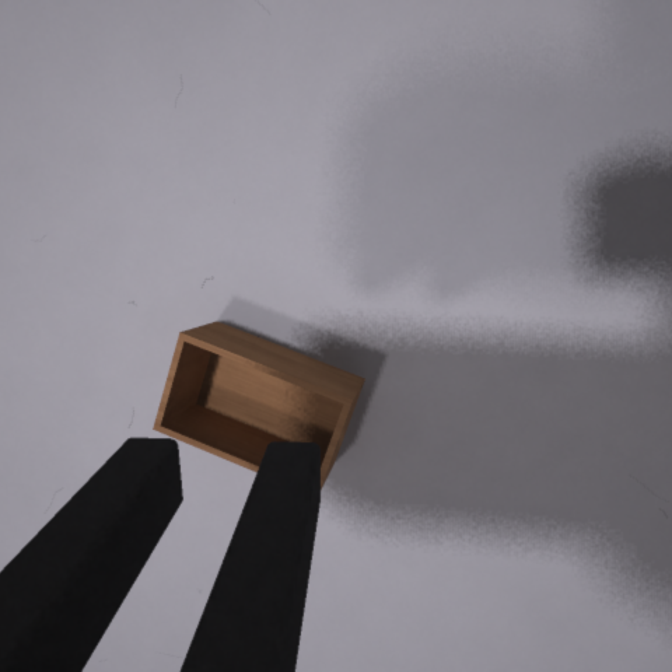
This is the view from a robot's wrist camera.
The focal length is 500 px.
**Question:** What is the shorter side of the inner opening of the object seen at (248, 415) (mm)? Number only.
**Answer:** 34

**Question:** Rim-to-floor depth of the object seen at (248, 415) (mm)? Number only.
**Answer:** 28

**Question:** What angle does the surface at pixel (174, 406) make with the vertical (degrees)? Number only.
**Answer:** 0

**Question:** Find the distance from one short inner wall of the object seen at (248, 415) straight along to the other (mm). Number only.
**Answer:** 61

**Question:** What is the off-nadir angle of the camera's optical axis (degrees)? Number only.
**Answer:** 15

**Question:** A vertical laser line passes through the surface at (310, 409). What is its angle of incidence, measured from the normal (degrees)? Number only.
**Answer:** 0

